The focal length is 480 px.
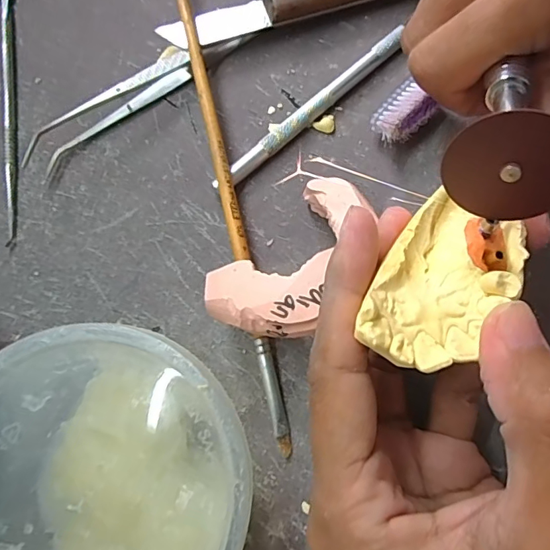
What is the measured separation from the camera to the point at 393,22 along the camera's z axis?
225 mm

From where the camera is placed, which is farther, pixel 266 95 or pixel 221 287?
pixel 266 95

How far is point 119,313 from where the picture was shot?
0.213 meters

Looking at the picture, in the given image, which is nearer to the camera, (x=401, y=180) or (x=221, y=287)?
(x=221, y=287)

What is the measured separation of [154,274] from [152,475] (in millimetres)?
81

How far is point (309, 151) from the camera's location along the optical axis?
0.714 ft

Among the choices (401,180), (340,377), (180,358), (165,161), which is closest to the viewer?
(340,377)

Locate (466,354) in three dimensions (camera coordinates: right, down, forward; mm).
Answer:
(47, 19, 114)

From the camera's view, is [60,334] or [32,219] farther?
[32,219]

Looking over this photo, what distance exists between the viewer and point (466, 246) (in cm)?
13.3

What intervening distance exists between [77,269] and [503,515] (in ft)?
0.615

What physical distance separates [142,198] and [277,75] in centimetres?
8.6

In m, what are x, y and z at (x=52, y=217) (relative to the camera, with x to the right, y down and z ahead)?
(-0.098, -0.026, 0.230)

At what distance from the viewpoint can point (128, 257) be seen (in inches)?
8.63

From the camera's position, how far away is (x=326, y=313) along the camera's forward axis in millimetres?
128

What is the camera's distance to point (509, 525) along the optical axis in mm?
105

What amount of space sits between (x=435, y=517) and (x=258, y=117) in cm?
17.8

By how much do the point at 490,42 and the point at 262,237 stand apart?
11.5 centimetres

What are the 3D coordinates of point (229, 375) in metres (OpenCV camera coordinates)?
(-0.017, 0.040, 0.199)

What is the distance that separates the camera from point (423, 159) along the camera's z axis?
20.8 cm

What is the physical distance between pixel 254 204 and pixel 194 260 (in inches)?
1.39

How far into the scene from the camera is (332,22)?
0.760 feet

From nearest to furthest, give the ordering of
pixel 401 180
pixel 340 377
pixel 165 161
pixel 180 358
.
pixel 340 377 → pixel 180 358 → pixel 401 180 → pixel 165 161
